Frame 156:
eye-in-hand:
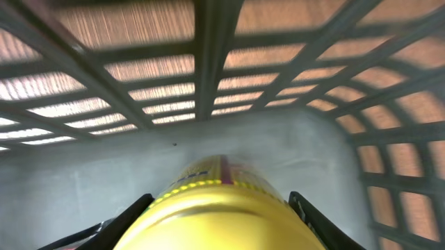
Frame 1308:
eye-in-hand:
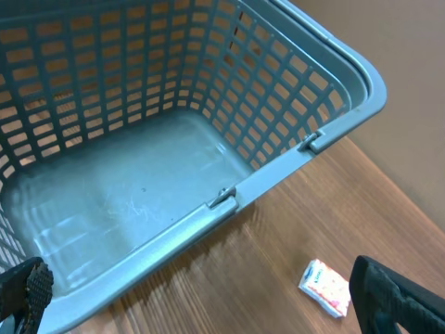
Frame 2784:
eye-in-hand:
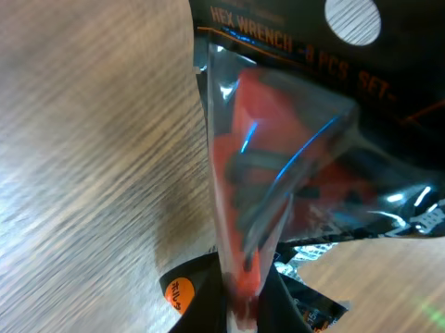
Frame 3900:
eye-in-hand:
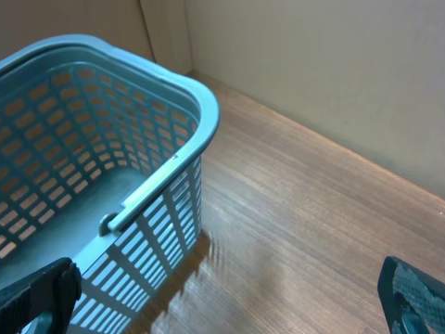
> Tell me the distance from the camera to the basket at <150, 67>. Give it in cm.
35.2 cm
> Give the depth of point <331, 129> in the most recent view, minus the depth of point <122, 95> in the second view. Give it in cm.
18.0 cm
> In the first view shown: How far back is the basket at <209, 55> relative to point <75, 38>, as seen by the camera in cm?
2.0 cm
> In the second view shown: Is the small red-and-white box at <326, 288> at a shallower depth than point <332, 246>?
yes
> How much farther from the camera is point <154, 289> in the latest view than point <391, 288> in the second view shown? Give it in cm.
34.2 cm
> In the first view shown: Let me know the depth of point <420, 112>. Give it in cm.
10.4 cm
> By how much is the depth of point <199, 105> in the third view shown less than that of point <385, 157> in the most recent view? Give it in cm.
46.2 cm
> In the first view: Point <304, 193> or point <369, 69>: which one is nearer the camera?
point <369, 69>
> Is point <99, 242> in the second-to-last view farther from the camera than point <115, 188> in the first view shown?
no
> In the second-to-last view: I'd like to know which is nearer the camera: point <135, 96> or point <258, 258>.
point <258, 258>
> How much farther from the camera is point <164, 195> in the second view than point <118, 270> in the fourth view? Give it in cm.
17.2 cm
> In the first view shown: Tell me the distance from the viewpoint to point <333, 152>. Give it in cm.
16.1 cm
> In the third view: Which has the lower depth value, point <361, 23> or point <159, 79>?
point <159, 79>
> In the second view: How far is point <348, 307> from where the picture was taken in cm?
48.2 cm
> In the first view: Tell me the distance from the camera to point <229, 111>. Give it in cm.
14.6 cm
